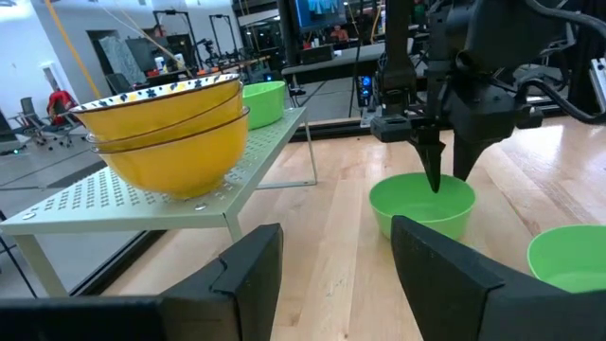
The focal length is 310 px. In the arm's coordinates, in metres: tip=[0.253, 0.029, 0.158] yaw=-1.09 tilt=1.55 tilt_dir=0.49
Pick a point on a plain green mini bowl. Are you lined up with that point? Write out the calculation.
Plain green mini bowl: at (402, 195)
Where the gripper would land, going straight down: below the picture
Offset right in the picture ≈ 0.095 m
Offset up in the picture ≈ 0.272 m
Picture right, in the arm's axes = (cos(yaw), sin(yaw)) = (cos(-1.09), sin(-1.09)) = (0.462, -0.887)
Picture up, in the arm's axes = (-sin(yaw), cos(yaw)) = (0.887, 0.462)
Move = offset right × picture right + offset up × picture up = 0.095 × (0.462, -0.887) + 0.272 × (0.887, 0.462) = (0.285, 0.041) m
New position = tip + move = (0.253, 0.029) + (0.285, 0.041) = (0.538, 0.070) m
Distance to move = √(0.285² + 0.041²) = 0.288 m
Lined up (within 0.02 m)? 0.288 ≥ 0.02, so no
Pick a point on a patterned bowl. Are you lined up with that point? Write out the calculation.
Patterned bowl: at (120, 116)
Where the gripper would land, going straight down: below the picture
Offset right in the picture ≈ -0.117 m
Offset up in the picture ≈ 0.087 m
Picture right, in the arm's axes = (cos(yaw), sin(yaw)) = (cos(-1.09), sin(-1.09)) = (0.462, -0.887)
Picture up, in the arm's axes = (-sin(yaw), cos(yaw)) = (0.887, 0.462)
Move = offset right × picture right + offset up × picture up = -0.117 × (0.462, -0.887) + 0.087 × (0.887, 0.462) = (0.023, 0.144) m
New position = tip + move = (0.253, 0.029) + (0.023, 0.144) = (0.276, 0.173) m
Distance to move = √(0.023² + 0.144²) = 0.146 m
Lined up (within 0.02 m)? 0.146 ≥ 0.02, so no
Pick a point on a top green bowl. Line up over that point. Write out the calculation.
Top green bowl: at (263, 94)
Where the gripper would land, going straight down: below the picture
Offset right in the picture ≈ -0.067 m
Offset up in the picture ≈ 0.326 m
Picture right, in the arm's axes = (cos(yaw), sin(yaw)) = (cos(-1.09), sin(-1.09)) = (0.462, -0.887)
Picture up, in the arm's axes = (-sin(yaw), cos(yaw)) = (0.887, 0.462)
Move = offset right × picture right + offset up × picture up = -0.067 × (0.462, -0.887) + 0.326 × (0.887, 0.462) = (0.258, 0.210) m
New position = tip + move = (0.253, 0.029) + (0.258, 0.210) = (0.511, 0.239) m
Distance to move = √(0.258² + 0.210²) = 0.333 m
Lined up to begin with (within 0.02 m)? 0.333 ≥ 0.02, so no
